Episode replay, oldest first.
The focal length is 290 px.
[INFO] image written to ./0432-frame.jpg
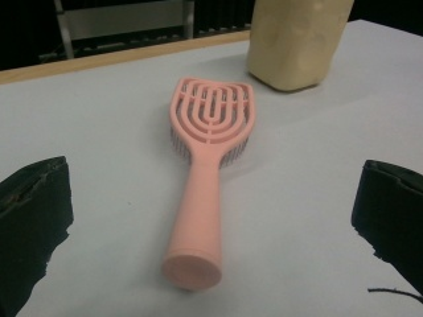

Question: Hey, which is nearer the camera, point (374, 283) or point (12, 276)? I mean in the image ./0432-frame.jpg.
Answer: Point (12, 276), I think.

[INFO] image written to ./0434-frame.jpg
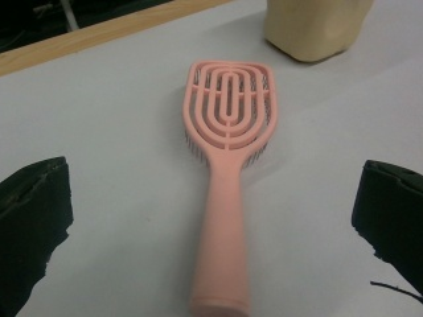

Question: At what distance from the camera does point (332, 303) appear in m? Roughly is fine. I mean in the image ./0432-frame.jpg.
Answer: Around 0.16m.

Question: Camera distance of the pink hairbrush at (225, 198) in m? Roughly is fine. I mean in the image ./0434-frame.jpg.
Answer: 0.18m or so.

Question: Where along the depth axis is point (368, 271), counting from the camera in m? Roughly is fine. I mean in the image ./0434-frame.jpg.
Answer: Roughly 0.18m.

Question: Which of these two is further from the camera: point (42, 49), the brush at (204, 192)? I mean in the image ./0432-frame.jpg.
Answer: Point (42, 49) lies farther out.

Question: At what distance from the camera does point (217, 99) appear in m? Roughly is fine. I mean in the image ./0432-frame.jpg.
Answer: Maybe 0.26m.

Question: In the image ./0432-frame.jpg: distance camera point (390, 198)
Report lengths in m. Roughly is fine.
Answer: Around 0.08m.

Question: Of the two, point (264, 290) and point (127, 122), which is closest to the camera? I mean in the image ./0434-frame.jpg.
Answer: Point (264, 290).

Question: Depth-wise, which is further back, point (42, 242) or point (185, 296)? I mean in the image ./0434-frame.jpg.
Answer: I think point (185, 296).

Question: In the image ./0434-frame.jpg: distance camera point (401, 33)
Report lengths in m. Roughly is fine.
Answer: It's roughly 0.36m from the lens.

